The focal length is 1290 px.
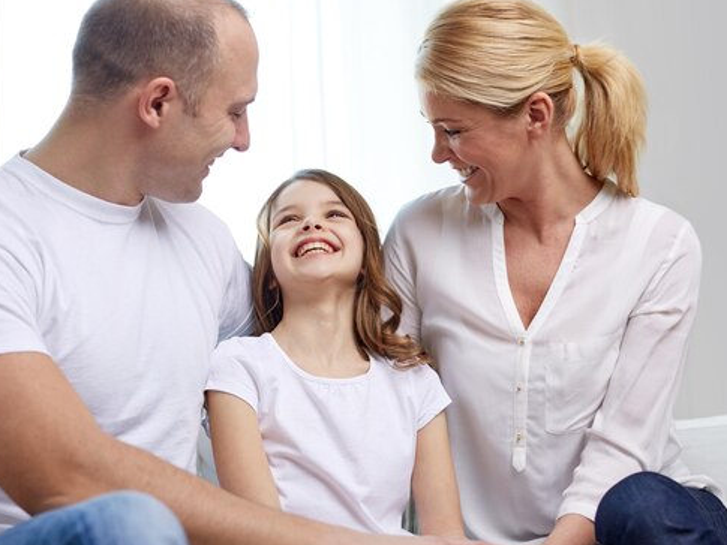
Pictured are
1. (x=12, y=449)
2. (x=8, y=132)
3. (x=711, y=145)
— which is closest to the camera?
(x=12, y=449)

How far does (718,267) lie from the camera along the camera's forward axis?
3231 millimetres

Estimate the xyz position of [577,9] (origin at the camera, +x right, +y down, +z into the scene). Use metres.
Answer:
(0.53, -0.65, 3.21)

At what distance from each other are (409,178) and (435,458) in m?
1.28

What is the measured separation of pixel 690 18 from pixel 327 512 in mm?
1999

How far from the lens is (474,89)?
72.9 inches

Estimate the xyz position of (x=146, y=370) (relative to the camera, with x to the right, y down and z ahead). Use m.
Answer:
(-0.27, 0.12, 1.63)

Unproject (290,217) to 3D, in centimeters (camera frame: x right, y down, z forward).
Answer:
(-11, -8, 193)

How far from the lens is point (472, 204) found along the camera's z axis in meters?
1.99

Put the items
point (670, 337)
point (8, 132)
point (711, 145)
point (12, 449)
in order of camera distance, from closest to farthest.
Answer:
point (12, 449), point (670, 337), point (8, 132), point (711, 145)

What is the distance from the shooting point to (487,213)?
79.2 inches

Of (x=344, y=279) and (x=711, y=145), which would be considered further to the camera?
(x=711, y=145)

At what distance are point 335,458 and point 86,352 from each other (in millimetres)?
392

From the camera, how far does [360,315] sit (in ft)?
6.27

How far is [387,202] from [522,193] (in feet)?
3.47

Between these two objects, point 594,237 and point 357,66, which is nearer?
point 594,237

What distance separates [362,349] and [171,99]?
0.49m

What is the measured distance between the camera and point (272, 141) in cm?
292

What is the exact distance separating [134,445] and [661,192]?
6.55 feet

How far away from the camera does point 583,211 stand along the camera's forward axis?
1969 mm

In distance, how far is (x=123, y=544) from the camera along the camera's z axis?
112 cm

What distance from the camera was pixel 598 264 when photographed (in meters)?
1.92
